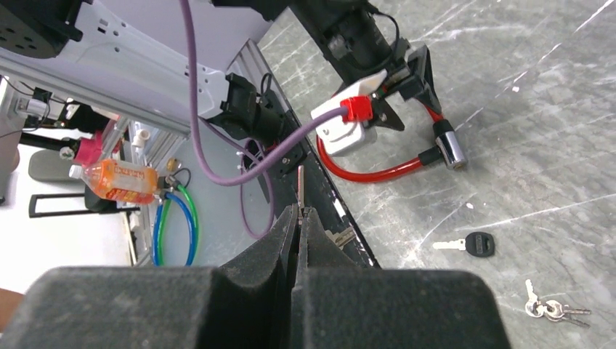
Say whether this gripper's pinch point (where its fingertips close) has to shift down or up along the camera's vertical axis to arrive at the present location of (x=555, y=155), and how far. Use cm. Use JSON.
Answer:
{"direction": "up", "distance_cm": 3.6}

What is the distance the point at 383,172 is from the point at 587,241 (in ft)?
0.721

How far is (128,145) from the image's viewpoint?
4.042ft

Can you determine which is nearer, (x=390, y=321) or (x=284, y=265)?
(x=390, y=321)

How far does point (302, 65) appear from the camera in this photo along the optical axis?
61.3cm

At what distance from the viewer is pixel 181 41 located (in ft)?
2.321

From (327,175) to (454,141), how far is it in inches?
7.98

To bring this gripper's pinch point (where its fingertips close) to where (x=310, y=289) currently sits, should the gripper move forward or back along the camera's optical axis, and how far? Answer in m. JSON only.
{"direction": "back", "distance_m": 0.117}

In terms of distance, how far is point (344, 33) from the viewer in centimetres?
28.9

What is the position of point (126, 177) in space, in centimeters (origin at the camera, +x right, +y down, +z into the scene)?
(-49.0, 1.0, 81.7)

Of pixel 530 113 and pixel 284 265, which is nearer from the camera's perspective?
pixel 284 265

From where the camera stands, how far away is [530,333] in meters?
0.294

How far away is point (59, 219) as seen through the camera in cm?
259.7

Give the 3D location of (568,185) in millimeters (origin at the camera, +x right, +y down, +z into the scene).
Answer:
(248, 12, 304)

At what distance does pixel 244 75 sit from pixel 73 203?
2004 millimetres

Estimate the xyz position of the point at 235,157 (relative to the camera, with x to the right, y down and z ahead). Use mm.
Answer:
(-166, -33, 673)

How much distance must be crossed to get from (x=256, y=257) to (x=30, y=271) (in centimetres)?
300.3

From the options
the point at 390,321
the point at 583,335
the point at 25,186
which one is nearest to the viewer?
the point at 390,321

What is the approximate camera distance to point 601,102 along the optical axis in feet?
0.996

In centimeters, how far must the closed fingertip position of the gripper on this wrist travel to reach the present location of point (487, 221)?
27.6

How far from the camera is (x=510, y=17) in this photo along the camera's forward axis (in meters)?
0.380

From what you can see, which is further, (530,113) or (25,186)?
(25,186)

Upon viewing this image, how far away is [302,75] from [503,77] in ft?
1.147

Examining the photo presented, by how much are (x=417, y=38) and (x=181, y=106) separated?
2.011 ft

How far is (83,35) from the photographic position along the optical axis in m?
0.333

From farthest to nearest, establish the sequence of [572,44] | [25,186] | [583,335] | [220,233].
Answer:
[25,186], [220,233], [572,44], [583,335]

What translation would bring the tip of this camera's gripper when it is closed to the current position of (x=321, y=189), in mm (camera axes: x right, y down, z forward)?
(18, 7, 354)
